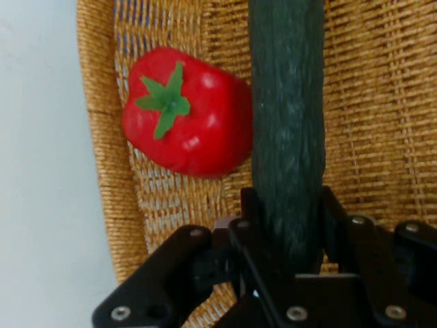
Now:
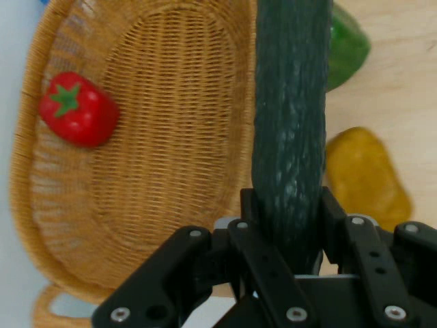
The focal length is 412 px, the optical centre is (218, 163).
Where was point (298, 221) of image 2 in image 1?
moved
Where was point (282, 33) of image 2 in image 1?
moved
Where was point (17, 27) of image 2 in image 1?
[59, 19]
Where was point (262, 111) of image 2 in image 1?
moved
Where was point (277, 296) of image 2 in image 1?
on the gripper
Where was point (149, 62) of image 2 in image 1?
out of view
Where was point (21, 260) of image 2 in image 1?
out of view
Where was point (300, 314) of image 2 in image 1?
on the gripper
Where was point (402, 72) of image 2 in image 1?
out of view
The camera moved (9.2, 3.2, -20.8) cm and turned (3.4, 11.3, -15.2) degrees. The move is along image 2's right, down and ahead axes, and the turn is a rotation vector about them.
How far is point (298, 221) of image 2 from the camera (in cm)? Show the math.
Same point in image 1: it moved, so can't triangulate
Depth by eye ~ 16.6 cm
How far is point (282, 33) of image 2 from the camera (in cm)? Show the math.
Same point in image 1: it moved, so can't triangulate
Depth by eye ~ 16.0 cm
